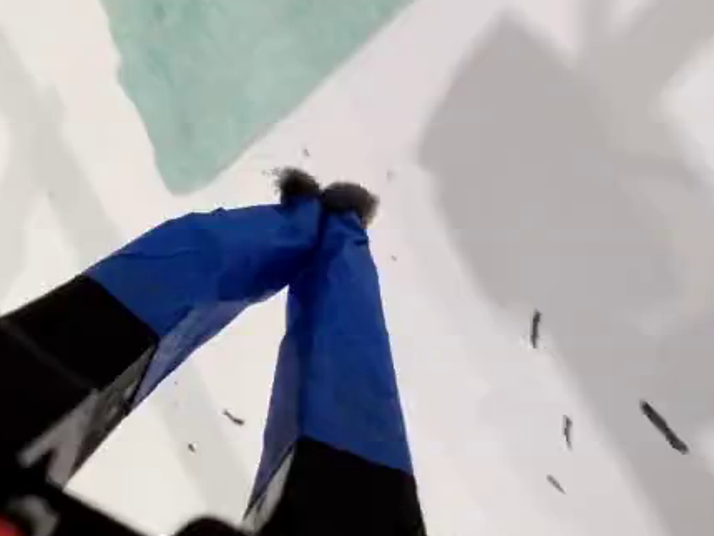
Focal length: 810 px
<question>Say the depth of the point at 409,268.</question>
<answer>It's 29.9 centimetres away.</answer>
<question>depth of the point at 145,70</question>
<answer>37.1 centimetres from the camera.</answer>
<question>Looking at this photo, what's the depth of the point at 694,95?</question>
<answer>It's about 23.6 centimetres away.</answer>
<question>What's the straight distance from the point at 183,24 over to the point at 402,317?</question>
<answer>Estimated: 16.2 centimetres.</answer>
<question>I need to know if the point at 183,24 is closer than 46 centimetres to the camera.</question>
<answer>Yes</answer>
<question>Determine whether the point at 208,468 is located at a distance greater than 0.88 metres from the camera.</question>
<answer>No</answer>
